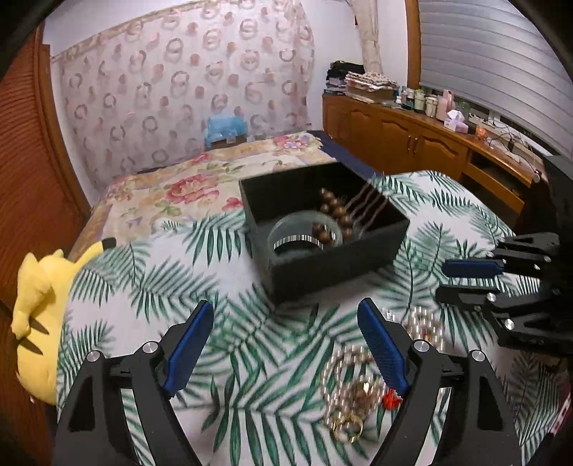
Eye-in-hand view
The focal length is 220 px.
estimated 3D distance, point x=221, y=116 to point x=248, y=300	1951 mm
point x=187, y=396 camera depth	127 mm
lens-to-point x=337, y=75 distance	1545 mm
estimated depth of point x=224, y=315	179 mm
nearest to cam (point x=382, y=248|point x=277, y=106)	point x=382, y=248
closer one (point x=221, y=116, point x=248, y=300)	point x=248, y=300
